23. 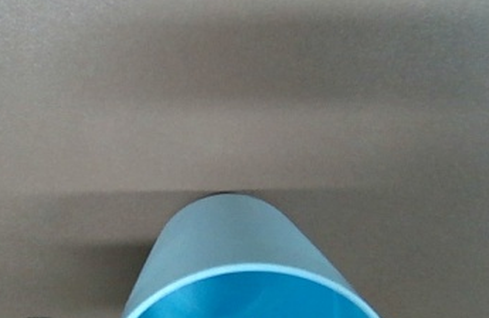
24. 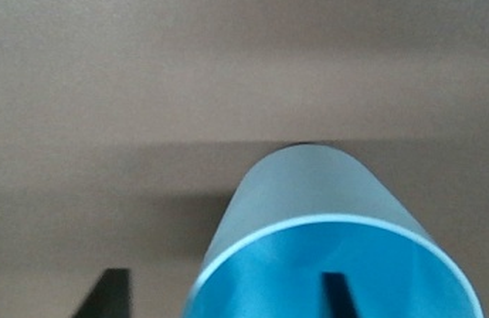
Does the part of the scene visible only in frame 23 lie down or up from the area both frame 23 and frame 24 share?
up
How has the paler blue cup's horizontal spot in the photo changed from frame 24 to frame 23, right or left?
left
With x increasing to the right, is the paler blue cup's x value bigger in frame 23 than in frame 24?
no
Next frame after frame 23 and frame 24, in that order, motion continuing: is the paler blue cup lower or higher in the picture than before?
higher
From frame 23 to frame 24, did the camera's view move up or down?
down
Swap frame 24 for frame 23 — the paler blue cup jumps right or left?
left
